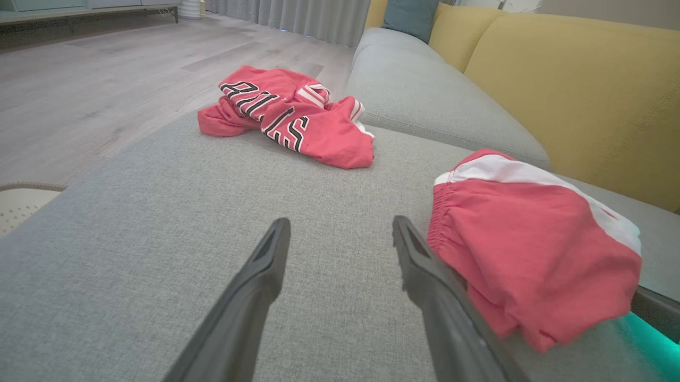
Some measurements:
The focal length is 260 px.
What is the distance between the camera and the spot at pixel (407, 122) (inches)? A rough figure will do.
24
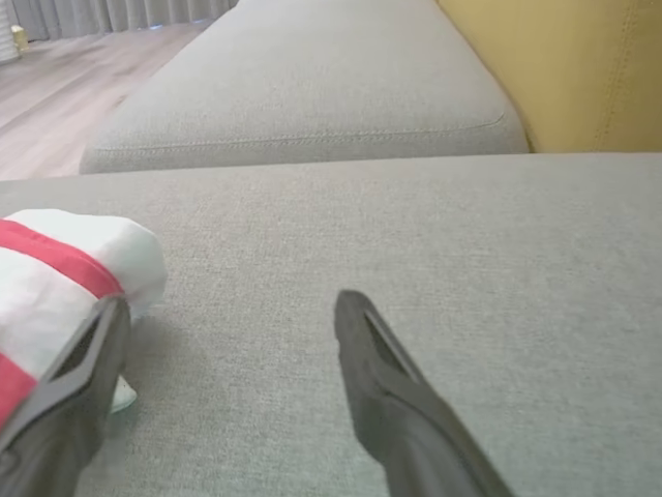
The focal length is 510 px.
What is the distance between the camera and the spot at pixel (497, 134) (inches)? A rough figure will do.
24
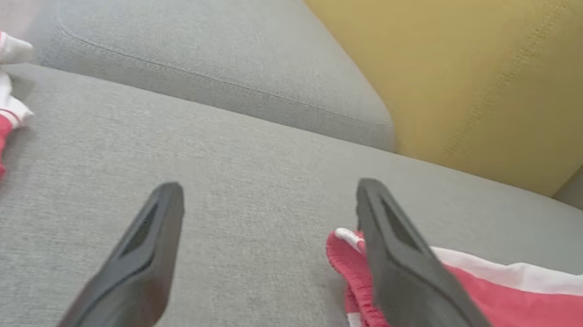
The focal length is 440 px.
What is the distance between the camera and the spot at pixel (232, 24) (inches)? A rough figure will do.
26
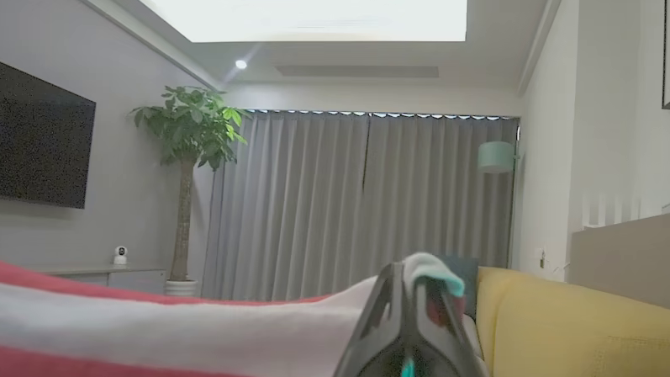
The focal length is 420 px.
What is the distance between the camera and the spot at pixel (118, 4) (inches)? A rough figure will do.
137
